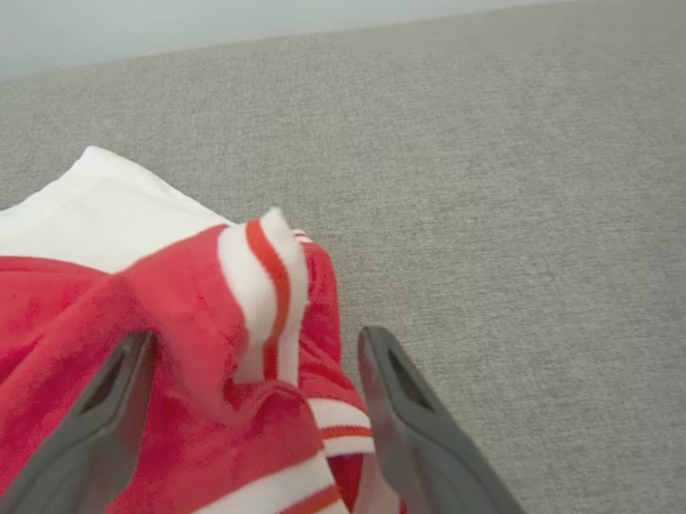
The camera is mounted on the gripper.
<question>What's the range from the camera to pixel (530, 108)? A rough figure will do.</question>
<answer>25 centimetres</answer>
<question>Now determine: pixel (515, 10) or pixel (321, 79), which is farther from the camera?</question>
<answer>Pixel (515, 10)</answer>
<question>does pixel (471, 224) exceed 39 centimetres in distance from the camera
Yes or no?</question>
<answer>No</answer>
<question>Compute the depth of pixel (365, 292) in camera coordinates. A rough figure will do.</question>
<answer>18 centimetres</answer>
